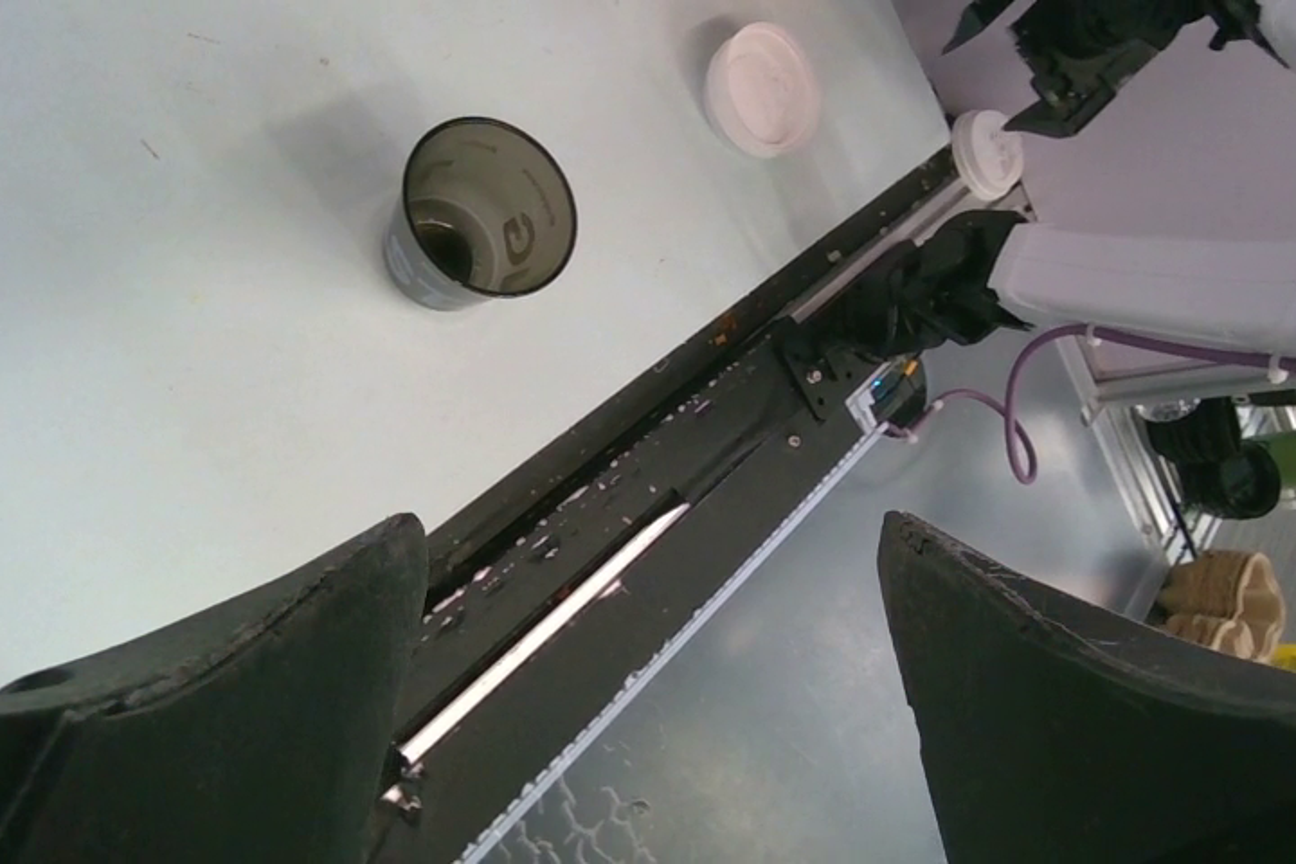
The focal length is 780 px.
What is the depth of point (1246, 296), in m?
0.38
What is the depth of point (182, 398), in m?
0.37
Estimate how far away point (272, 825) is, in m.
0.09
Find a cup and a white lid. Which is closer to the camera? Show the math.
Cup: at (483, 224), depth ≈ 45.2 cm
White lid: at (987, 148), depth ≈ 75.1 cm
Depths: 45.2 < 75.1
Answer: cup
